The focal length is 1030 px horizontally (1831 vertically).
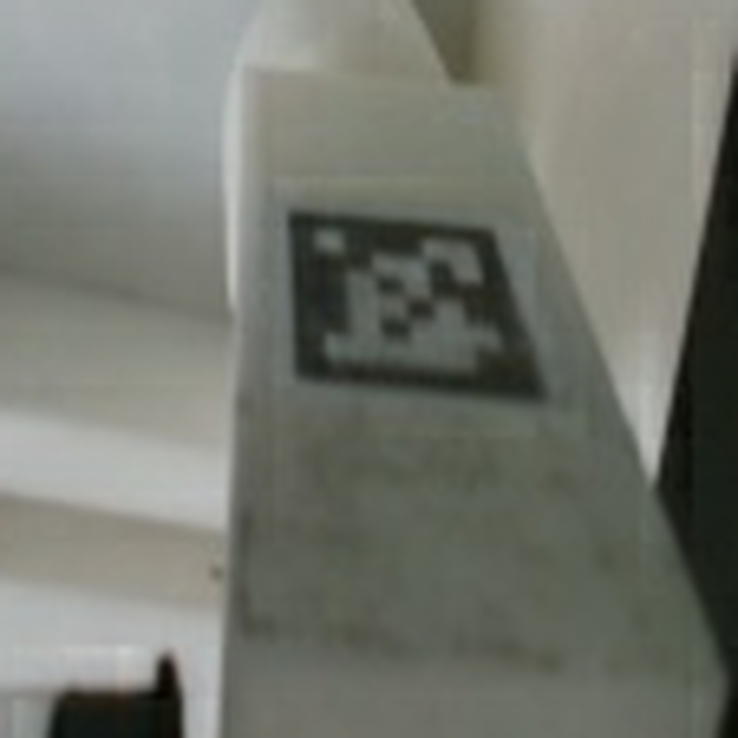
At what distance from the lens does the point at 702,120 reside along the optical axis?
13.1 cm

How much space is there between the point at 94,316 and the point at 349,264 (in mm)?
75

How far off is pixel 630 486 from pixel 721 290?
0.105m

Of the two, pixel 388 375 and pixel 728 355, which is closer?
pixel 388 375

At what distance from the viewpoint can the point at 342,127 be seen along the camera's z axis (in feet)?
0.346

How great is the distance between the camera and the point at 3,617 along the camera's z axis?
5.39 inches

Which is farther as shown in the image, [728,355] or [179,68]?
[728,355]

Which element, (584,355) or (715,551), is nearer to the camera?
(584,355)

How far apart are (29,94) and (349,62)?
1.83 inches

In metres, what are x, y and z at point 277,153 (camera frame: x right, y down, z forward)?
(-0.009, -0.011, 0.095)

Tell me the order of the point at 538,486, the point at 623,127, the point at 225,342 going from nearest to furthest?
the point at 538,486
the point at 623,127
the point at 225,342

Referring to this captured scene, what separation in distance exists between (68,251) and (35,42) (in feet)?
0.060

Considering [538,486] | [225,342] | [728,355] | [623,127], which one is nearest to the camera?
[538,486]

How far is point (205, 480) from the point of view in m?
0.135

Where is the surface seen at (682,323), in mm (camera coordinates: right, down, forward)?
(41, -4, 138)

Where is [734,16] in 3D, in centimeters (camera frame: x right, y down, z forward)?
(4.6, -2.5, 12.9)

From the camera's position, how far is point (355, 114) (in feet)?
0.353

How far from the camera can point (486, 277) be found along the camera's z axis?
0.281 ft

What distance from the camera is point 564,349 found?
81 mm

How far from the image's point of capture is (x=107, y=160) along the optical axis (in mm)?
148

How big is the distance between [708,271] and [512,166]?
81 millimetres

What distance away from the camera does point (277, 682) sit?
0.060 metres
